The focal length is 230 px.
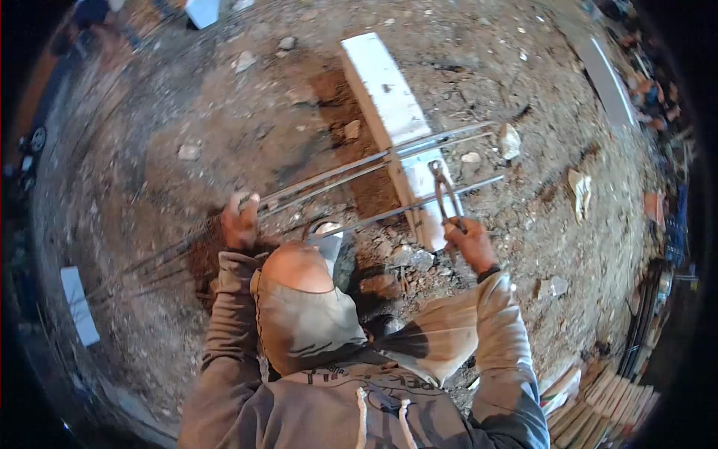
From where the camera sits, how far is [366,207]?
71.0cm

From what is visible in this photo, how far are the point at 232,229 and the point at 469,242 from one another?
1.401 feet

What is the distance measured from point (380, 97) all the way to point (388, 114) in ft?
0.164

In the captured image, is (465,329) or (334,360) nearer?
(334,360)

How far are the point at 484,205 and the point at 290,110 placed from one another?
744 mm

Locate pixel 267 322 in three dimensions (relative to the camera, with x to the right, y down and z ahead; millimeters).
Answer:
(-114, 138, 271)

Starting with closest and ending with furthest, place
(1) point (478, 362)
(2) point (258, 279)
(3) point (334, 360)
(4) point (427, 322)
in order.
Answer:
(2) point (258, 279) < (1) point (478, 362) < (3) point (334, 360) < (4) point (427, 322)

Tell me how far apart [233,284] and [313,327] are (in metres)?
0.162

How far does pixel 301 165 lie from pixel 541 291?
107.1 cm

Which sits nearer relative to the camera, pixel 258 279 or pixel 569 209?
pixel 258 279

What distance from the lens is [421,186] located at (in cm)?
48.7

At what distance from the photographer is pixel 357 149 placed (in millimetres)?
689

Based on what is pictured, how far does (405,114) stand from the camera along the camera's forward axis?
19.15 inches

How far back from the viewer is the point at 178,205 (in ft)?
2.365

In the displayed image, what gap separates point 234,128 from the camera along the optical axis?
0.716 m

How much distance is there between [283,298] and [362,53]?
1.910ft

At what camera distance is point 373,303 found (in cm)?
70.0

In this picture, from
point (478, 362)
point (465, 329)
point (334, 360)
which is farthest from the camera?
point (465, 329)

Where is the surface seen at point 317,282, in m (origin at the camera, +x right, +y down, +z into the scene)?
(-0.043, 0.076, 0.270)

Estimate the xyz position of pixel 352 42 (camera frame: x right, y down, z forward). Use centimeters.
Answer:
(0.0, -47.3, 48.7)

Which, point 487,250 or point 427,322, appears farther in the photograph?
point 427,322

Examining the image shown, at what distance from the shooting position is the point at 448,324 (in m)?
0.472

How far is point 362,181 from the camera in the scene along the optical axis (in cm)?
70.7
